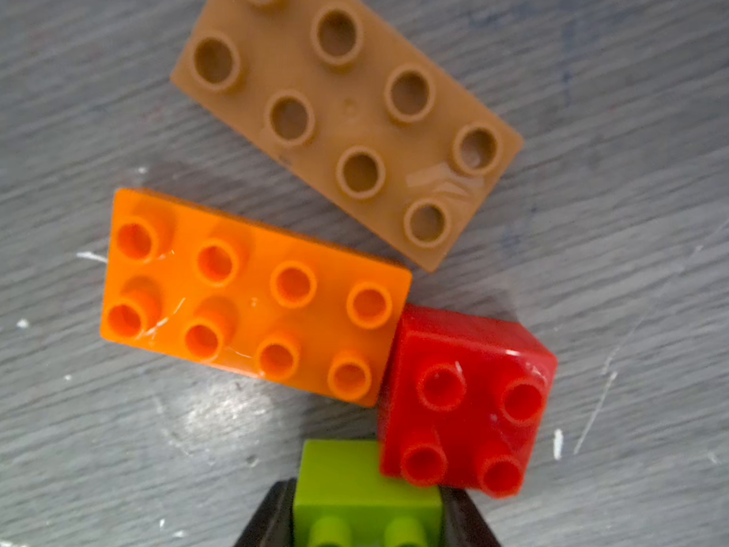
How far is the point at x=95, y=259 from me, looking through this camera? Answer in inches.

I'd say 3.6 in.

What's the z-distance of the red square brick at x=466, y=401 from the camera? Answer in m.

Roughly 0.075 m from the viewpoint.

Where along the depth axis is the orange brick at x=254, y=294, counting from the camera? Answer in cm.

8.1 cm from the camera.

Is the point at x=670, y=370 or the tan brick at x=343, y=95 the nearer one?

The tan brick at x=343, y=95 is in front.

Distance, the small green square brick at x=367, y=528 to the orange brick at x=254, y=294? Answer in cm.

Roughly 5.0 cm in a straight line.

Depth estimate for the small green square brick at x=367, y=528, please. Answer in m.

0.079 m, roughly.

